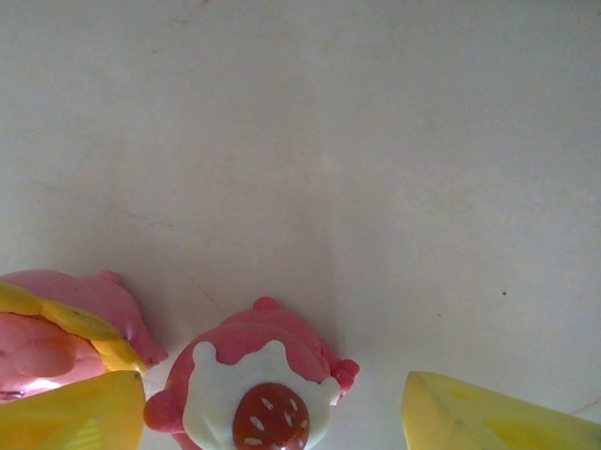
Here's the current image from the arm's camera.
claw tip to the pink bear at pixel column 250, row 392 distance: 24 millimeters
